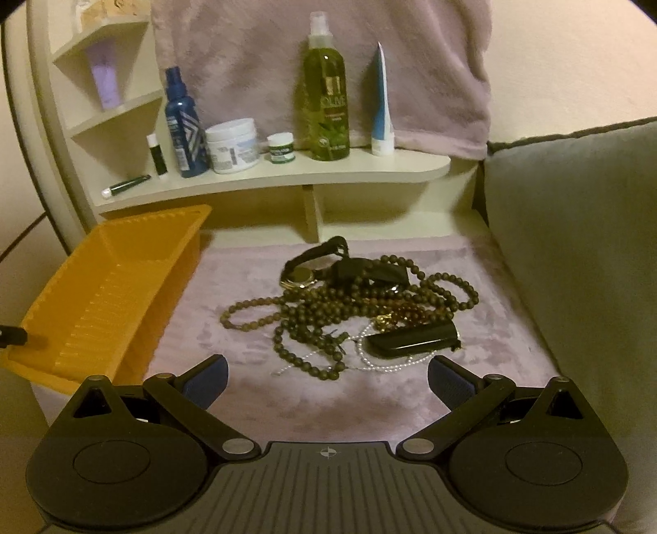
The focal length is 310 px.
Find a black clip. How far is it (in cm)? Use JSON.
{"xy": [411, 339], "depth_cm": 24.7}
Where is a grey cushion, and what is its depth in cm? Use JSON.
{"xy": [575, 255], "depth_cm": 19.3}
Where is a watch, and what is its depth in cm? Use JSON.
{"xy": [302, 275], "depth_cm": 33.5}
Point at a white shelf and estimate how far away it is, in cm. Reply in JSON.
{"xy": [288, 175], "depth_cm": 32.6}
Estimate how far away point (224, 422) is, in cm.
22.1
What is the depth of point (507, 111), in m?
0.332
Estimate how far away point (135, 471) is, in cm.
4.3
